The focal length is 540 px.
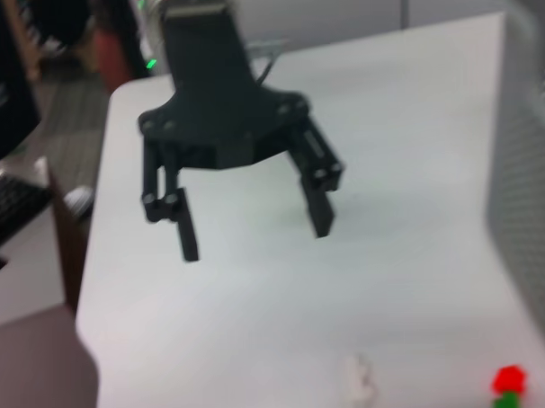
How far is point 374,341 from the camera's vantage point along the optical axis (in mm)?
387

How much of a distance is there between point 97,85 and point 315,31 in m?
1.979

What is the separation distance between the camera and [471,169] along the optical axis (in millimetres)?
506

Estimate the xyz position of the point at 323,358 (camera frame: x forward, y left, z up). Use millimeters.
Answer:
(383, -36, -108)

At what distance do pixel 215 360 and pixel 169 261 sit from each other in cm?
11.5

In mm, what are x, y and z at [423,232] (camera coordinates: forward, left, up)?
(457, -126, -24)

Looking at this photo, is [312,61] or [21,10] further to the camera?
[21,10]

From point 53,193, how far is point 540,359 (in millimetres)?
813

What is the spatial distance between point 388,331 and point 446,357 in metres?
0.042

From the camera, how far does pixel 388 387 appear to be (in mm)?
360

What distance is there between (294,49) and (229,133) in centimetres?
60.2

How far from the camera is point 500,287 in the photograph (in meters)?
0.403

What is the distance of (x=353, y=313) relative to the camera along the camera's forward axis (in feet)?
1.335

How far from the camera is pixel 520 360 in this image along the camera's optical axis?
360 mm

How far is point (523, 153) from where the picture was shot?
1.078 ft

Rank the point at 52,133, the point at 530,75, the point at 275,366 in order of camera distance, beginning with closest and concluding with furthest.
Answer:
the point at 530,75
the point at 275,366
the point at 52,133

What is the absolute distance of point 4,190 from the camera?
2.971 feet

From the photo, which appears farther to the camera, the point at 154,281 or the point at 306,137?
the point at 154,281

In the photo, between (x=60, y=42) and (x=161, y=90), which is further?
(x=60, y=42)

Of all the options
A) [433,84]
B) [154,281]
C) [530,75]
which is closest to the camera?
[530,75]

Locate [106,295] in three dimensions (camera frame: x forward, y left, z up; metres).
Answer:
(0.460, 0.139, -0.077)

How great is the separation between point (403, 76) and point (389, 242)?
0.272m

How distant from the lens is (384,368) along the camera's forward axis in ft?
1.214
